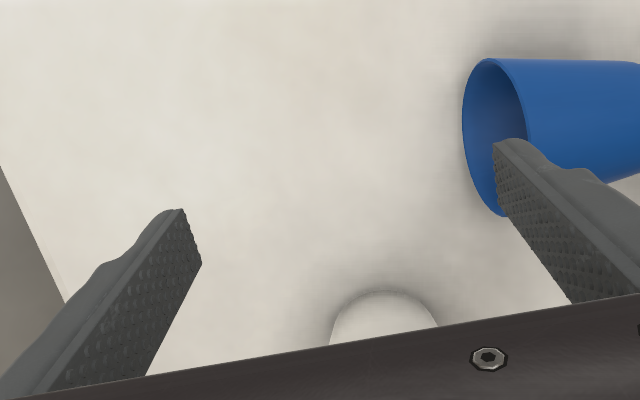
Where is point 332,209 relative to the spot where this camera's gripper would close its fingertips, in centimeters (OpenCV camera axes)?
(0.1, 0.4, 15.0)

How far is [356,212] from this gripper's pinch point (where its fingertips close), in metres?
0.151

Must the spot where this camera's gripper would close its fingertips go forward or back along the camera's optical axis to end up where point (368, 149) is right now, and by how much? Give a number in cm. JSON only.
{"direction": "forward", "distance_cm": 13.4}

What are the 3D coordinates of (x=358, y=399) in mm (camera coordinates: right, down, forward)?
(5, 25, 64)

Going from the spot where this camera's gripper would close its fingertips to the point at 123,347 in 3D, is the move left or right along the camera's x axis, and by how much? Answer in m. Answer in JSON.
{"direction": "left", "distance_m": 0.057}

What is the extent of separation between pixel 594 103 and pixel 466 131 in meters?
0.081

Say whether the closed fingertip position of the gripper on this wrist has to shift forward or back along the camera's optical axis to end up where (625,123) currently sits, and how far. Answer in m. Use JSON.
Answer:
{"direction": "forward", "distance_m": 0.057}

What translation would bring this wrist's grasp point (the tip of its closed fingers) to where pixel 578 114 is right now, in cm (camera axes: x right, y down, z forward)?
(11.2, -4.2, 5.1)

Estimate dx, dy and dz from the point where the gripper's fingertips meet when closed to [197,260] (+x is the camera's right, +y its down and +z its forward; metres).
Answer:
(-0.052, 0.020, 0.006)

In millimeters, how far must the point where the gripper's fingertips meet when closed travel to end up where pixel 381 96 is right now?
141

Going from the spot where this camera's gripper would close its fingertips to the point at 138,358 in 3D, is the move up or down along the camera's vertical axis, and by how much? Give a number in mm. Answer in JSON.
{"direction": "down", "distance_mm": 40}

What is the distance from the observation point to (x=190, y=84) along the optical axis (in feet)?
1.013

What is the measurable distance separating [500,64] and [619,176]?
85 mm

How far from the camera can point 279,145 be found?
1.053ft

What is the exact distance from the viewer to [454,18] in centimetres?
29.0

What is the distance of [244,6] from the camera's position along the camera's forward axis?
0.292 meters

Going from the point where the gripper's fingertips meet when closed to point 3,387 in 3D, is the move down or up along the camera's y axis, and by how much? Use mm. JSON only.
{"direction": "down", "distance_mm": 36}

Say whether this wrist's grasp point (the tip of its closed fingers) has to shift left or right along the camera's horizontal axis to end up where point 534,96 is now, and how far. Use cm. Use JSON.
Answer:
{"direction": "right", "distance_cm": 9.1}

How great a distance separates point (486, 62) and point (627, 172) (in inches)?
3.55

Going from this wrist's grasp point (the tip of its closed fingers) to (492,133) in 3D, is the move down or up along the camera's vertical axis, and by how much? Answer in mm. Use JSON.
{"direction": "up", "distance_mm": 42}
